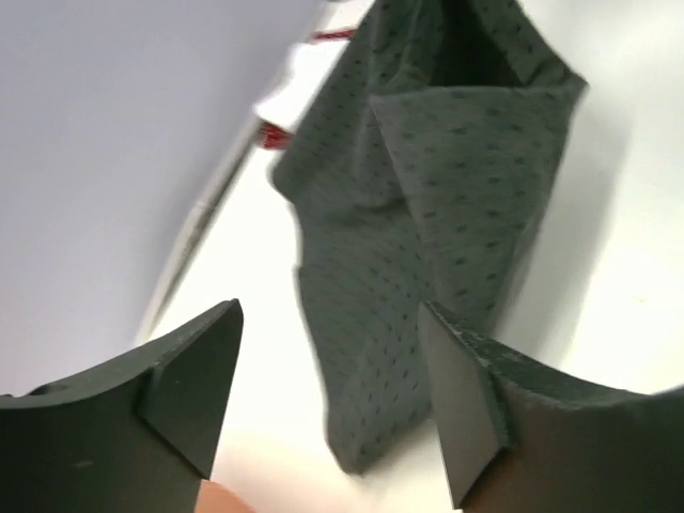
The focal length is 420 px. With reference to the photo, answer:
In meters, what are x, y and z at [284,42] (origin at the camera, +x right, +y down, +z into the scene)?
(-0.127, -0.465, 0.877)

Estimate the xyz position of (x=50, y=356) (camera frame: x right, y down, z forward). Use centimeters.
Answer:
(-45.5, 14.5, 63.9)

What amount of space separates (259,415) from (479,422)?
416mm

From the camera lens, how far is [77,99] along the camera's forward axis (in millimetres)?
605

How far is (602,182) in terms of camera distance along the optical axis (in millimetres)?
376

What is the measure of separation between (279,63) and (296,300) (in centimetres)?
61.0

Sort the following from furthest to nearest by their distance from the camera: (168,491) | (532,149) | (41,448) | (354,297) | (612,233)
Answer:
(354,297) → (612,233) → (532,149) → (168,491) → (41,448)

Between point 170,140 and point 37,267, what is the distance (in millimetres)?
295

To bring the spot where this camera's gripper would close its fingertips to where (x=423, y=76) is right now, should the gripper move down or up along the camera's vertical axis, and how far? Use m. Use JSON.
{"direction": "up", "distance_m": 0.178}

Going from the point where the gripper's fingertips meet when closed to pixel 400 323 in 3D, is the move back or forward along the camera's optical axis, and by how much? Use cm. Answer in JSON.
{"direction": "forward", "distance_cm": 24.1}

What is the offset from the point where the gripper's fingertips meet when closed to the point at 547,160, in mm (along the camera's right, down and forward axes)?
(151, -89, 147)

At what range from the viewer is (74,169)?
623mm

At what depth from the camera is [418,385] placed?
342mm

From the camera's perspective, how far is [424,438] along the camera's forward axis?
35.9 cm

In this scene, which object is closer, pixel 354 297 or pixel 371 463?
pixel 371 463

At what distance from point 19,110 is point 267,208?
1.152ft

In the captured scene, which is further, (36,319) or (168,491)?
(36,319)

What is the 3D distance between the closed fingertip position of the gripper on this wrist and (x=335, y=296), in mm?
310

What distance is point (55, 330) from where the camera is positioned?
64.0cm

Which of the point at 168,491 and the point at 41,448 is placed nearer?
the point at 41,448

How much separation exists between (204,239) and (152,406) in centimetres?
59.7

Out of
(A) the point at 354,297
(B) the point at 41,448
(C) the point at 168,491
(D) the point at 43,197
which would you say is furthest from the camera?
(D) the point at 43,197

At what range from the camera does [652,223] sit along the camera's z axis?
0.34m

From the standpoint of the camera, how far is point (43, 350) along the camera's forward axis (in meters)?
0.63

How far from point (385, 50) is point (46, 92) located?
0.49 metres

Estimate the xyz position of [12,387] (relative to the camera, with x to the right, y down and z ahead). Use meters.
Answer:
(-0.487, 0.183, 0.605)

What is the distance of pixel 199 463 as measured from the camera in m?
0.11
